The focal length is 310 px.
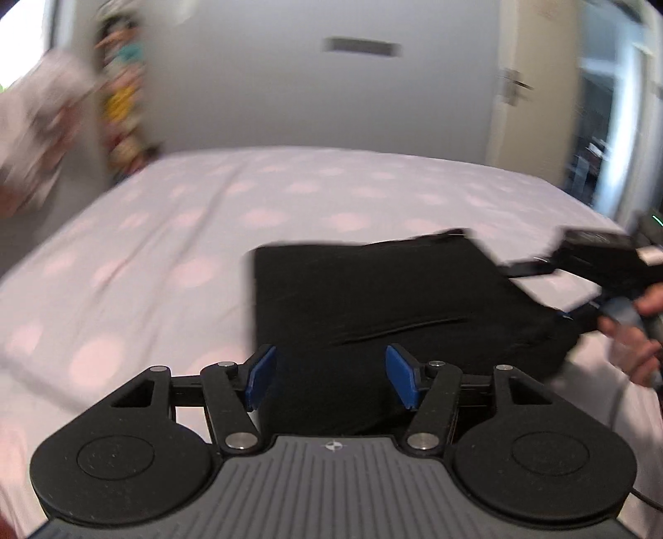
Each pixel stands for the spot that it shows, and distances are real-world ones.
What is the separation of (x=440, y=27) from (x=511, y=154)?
972 millimetres

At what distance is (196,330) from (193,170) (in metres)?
0.644

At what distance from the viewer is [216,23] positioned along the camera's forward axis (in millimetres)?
1280

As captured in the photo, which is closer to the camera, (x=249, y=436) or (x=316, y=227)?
(x=249, y=436)

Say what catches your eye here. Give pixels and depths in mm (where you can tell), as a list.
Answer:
- black trousers (373, 299)
- bed (174, 232): 444 mm

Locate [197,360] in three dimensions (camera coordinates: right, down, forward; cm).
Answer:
(-12.1, 7.4, 25.1)

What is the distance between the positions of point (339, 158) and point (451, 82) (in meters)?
1.297

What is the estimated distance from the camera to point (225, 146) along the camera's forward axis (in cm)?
171.9

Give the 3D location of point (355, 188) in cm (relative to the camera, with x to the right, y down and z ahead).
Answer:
(5.0, -19.2, 65.1)

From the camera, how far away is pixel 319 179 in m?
0.688

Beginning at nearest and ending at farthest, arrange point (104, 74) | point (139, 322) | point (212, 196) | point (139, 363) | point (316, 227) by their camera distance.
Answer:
point (139, 363), point (139, 322), point (316, 227), point (212, 196), point (104, 74)

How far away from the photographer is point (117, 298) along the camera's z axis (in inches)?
12.07

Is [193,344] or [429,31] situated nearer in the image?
[193,344]

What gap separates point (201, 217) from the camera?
19.42 inches

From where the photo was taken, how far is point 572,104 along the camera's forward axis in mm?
1495

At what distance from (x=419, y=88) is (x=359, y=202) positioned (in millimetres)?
1510

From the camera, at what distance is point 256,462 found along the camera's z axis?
0.055 meters

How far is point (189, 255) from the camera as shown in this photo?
0.393m
